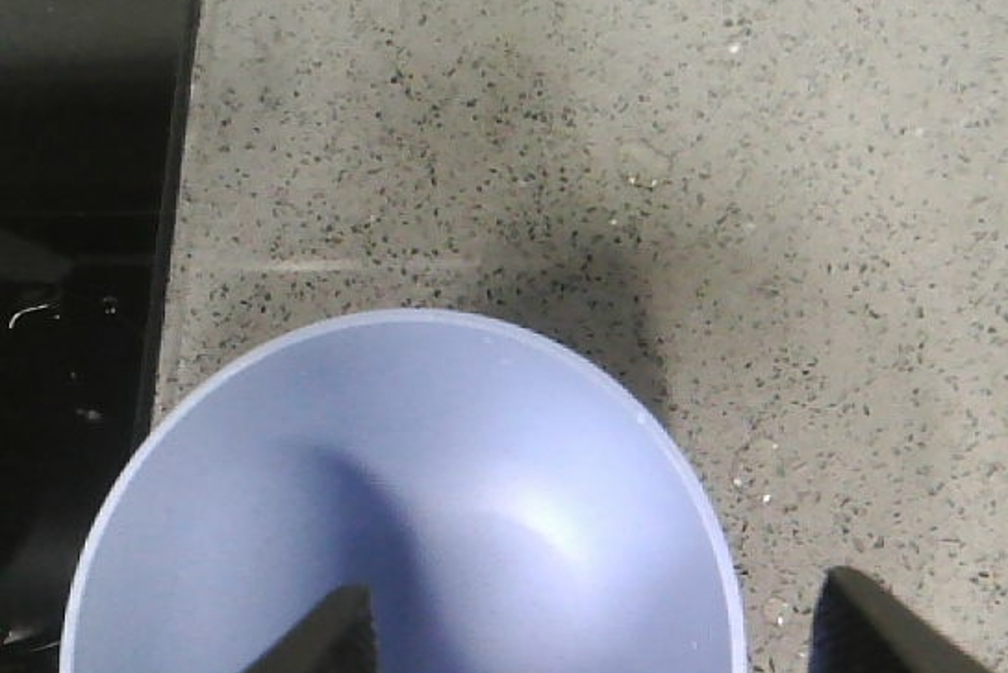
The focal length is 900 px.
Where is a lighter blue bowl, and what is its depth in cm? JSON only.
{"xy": [447, 462], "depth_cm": 25.5}
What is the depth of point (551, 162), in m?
0.286
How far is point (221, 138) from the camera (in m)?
0.301
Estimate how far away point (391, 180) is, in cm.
29.1
